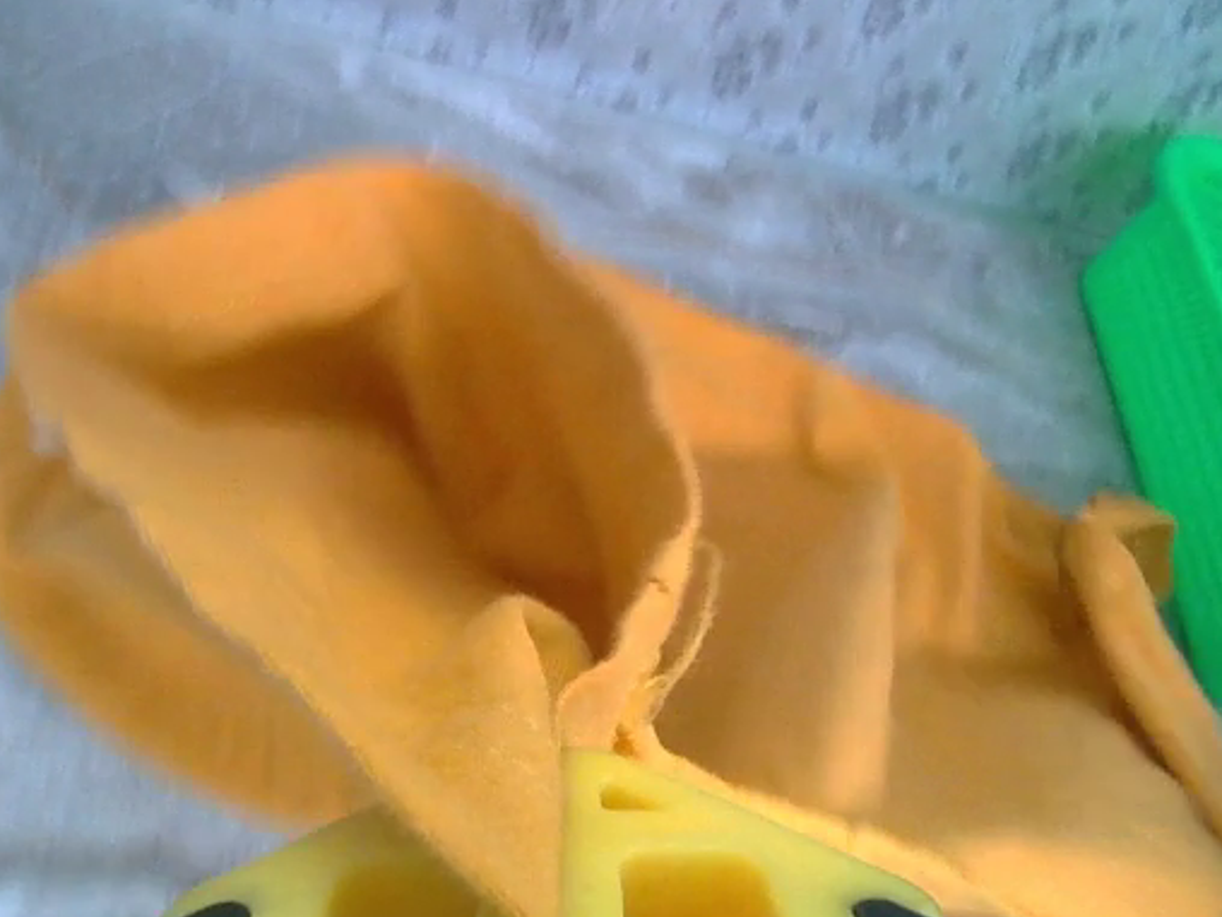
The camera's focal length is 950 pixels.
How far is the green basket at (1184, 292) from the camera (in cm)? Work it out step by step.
Actual size ≈ 30.7 cm
Opposite edges: (1185, 138), (1185, 648)
Size in the image = 648 - 138 = 510 px
Distance from the camera = focal length · actual size / size in the image = 950 · 30.7 / 510 = 57.2 cm
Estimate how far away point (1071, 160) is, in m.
0.63
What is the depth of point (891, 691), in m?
0.40
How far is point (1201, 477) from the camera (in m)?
0.52
